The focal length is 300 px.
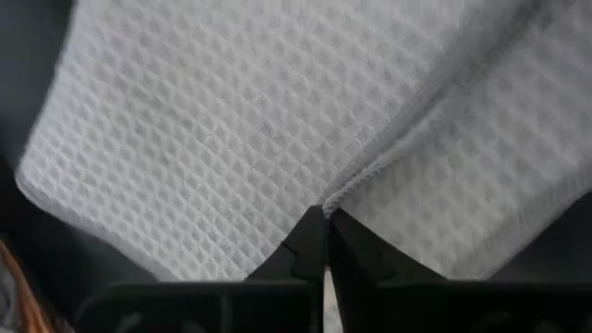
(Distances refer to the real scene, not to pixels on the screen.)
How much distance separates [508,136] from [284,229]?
0.301 ft

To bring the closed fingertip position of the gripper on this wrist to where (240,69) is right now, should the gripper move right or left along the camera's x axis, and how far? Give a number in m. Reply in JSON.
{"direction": "left", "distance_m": 0.034}

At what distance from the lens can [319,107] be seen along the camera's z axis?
0.383 feet

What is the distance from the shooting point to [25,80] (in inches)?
6.85

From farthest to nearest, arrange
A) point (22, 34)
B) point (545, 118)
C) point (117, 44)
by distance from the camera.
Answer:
point (22, 34)
point (117, 44)
point (545, 118)

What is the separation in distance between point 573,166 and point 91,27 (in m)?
0.20

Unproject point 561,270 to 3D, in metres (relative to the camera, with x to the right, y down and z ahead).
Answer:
(0.101, 0.039, 0.113)

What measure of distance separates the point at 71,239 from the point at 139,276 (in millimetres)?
53

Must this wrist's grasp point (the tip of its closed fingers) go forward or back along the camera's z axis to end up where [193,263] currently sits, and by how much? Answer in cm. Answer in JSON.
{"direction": "forward", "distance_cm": 3.4}

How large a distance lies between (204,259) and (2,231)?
168 mm

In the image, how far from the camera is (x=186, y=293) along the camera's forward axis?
35 mm

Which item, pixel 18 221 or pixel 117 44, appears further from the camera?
pixel 18 221

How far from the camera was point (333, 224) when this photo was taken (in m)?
0.09

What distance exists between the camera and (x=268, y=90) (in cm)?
12.1

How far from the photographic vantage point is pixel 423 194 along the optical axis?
0.11 meters

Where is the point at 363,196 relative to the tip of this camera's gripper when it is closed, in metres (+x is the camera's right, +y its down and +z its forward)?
(0.016, -0.008, 0.012)

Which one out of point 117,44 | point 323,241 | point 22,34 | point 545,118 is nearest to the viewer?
point 323,241

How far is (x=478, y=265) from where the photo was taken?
113 mm

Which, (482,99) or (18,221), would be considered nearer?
(482,99)

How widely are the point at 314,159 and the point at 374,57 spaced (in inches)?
1.72

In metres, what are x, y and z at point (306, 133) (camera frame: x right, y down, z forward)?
(0.003, -0.014, 0.119)

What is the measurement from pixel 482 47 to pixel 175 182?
0.14 m

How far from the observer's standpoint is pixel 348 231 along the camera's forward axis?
3.24 inches

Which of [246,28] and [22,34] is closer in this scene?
[246,28]

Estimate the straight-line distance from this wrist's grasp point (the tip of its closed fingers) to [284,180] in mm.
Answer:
26

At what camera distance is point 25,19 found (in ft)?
0.55

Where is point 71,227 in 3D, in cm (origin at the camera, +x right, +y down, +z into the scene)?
(-13.7, 3.5, 17.9)
